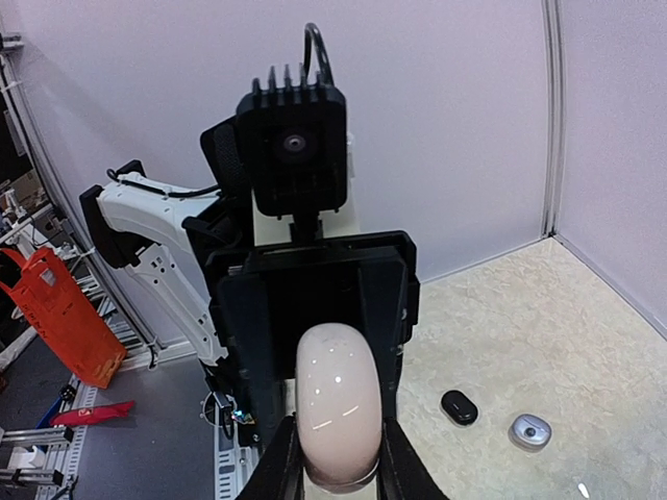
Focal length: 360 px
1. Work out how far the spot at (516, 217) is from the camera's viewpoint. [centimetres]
78.1
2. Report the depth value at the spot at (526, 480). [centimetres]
36.6
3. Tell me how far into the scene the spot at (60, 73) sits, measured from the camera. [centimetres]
42.6
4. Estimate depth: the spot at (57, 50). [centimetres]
40.5
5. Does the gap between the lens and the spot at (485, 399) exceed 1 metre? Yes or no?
No.
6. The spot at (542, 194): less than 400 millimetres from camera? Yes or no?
No.
